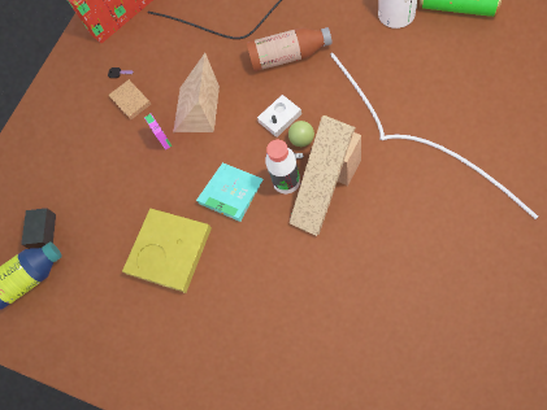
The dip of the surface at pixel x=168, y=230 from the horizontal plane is 0 deg.
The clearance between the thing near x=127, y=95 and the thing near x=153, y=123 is 54 mm.
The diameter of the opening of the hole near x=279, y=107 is 20 mm.
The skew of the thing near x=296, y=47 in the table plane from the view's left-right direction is 12 deg.
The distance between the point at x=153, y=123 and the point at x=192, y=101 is 76 mm.
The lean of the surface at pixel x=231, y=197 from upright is 79 deg.
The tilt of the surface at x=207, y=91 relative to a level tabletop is 89 deg.
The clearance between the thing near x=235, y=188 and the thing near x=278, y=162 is 16 mm.
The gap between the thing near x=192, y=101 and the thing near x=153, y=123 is 14 mm.
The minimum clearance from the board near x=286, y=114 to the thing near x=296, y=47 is 62 mm.
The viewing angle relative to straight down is 23 deg.
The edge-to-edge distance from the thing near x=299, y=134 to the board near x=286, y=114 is 16 mm.
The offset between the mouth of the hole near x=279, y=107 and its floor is 11 mm.
